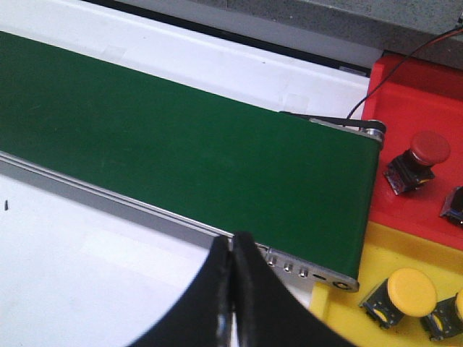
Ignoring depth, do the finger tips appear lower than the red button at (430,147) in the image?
Yes
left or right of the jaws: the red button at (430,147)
right
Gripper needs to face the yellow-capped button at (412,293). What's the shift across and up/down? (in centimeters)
14.1 right / 12.4 down
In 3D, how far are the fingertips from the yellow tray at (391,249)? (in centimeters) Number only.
31.4
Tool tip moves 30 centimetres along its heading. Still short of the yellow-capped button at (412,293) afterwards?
No
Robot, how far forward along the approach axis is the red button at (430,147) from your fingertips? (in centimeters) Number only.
24.3
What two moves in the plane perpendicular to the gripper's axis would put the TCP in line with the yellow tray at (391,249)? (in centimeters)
16.6 right / 14.4 down
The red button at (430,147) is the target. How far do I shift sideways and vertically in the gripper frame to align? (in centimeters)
19.4 right / 3.8 down
